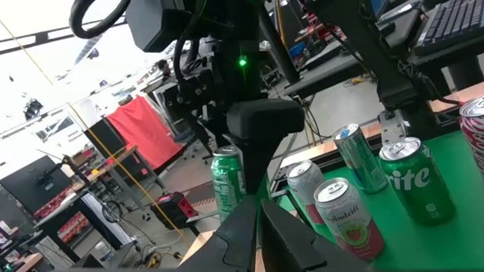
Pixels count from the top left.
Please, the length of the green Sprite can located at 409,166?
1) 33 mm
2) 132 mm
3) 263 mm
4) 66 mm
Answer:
2
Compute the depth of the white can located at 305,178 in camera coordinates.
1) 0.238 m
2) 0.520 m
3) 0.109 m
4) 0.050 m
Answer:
2
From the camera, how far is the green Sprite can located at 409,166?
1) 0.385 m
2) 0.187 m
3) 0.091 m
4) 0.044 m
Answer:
1
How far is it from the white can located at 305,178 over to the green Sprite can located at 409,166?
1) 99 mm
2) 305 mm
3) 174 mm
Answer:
3
